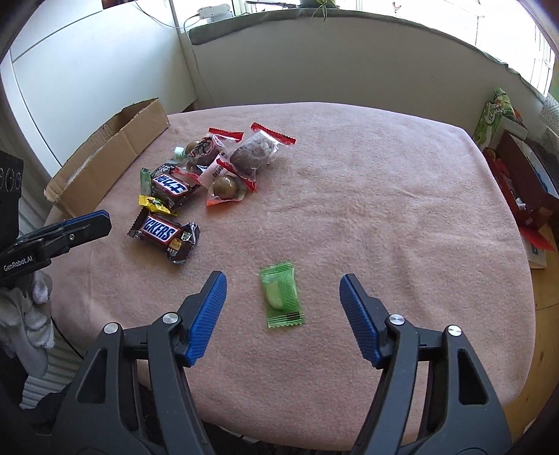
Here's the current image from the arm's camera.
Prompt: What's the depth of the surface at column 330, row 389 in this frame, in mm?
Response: From the lens, the surface at column 330, row 389 is about 102 millimeters away.

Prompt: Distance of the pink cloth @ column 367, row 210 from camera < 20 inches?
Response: yes

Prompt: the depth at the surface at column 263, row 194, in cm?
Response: The surface at column 263, row 194 has a depth from the camera of 20.8 centimeters.

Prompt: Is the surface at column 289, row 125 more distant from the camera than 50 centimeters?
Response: no

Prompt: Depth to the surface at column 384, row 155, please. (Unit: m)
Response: The estimated depth of the surface at column 384, row 155 from the camera is 0.224 meters.

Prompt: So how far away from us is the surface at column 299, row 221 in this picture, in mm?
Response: The distance from the camera to the surface at column 299, row 221 is 182 millimeters.

